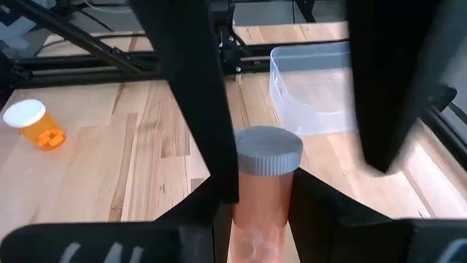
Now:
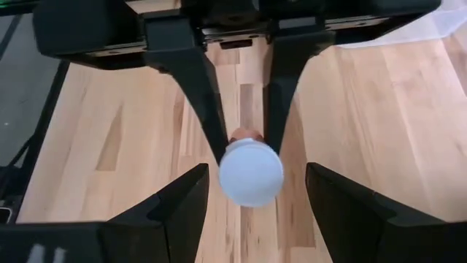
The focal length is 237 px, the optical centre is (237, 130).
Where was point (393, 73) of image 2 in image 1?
[343, 160]
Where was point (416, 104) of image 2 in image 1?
[369, 191]
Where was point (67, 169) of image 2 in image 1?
out of view
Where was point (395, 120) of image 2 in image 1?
hidden
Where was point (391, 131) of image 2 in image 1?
hidden
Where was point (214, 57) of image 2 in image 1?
[161, 148]
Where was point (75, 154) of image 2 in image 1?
out of view
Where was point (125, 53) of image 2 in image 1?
moved
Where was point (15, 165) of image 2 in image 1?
out of view
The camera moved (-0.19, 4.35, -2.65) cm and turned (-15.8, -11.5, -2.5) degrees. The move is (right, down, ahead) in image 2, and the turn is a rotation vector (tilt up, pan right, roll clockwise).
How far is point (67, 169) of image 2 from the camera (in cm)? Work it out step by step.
In image 1: out of view, so can't triangulate
Depth by eye ~ 34.1 cm
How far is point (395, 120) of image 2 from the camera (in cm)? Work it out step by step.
In image 1: hidden, so can't triangulate
Depth by eye ~ 31.2 cm
